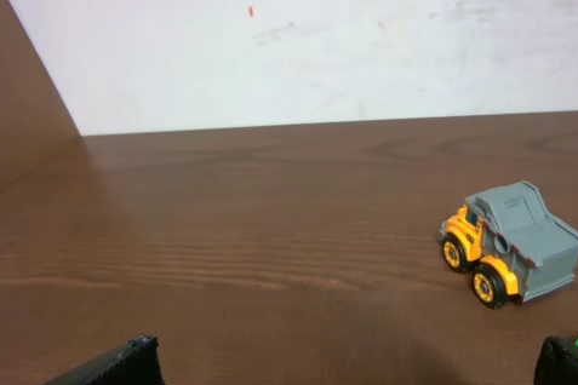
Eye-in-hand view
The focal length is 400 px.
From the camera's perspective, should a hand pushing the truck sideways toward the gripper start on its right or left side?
right

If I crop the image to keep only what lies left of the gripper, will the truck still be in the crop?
no

